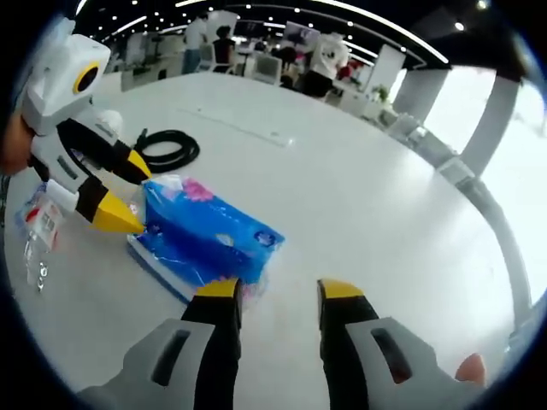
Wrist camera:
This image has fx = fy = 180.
The range from the camera to the surface at [179, 181] is 17 centimeters.
Relative to the camera, the surface at [214, 104] sits at a depth of 42 centimeters.
The photo places the surface at [271, 284] at a depth of 15 centimeters.
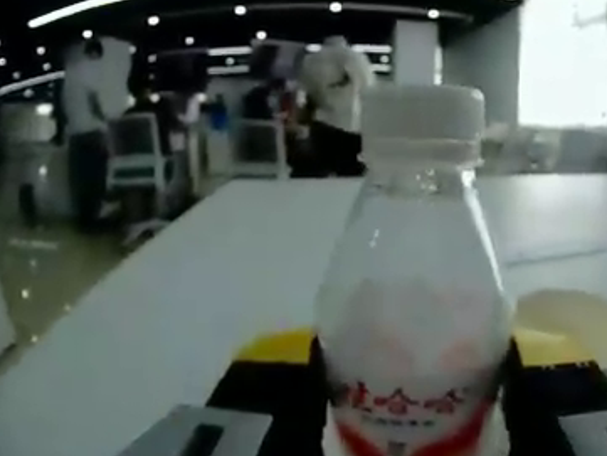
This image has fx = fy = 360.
The range from the camera to the surface at [550, 167] is 216 centimeters.
Relative to the camera, the surface at [153, 64] sits at a depth of 299 centimeters.
The photo places the surface at [367, 340] at a depth of 8 centimeters.
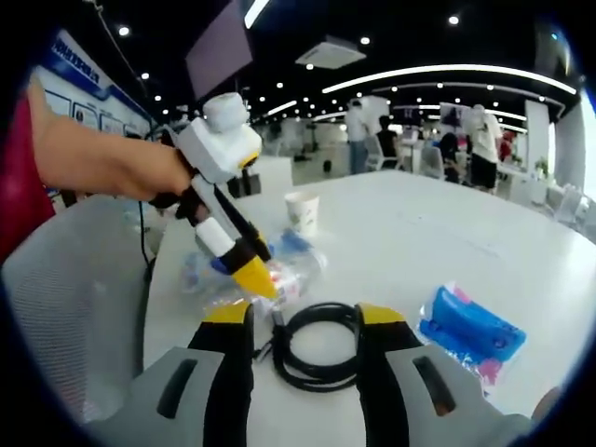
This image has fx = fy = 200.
The range from the camera to the surface at [374, 92] is 465 centimeters.
Relative to the camera, the surface at [396, 164] sits at a depth of 262 centimeters.
The photo places the surface at [234, 244] at a depth of 16 centimeters.
